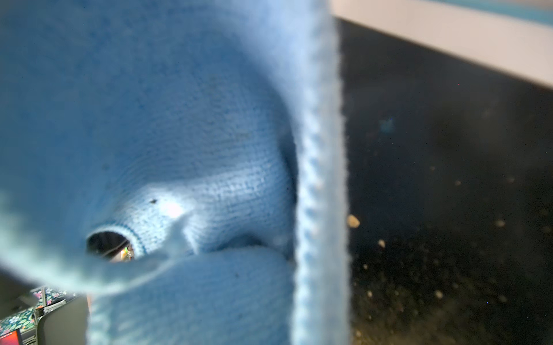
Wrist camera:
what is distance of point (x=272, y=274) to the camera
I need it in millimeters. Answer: Roughly 57 millimeters.
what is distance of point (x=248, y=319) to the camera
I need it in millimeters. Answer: Roughly 52 millimeters.
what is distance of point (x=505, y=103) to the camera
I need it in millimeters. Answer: Roughly 42 millimeters.
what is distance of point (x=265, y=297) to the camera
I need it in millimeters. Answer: Roughly 55 millimeters.
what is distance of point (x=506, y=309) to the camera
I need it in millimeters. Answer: Roughly 47 millimeters.
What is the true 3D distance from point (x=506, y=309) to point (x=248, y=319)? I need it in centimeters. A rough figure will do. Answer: It's about 6 centimeters.
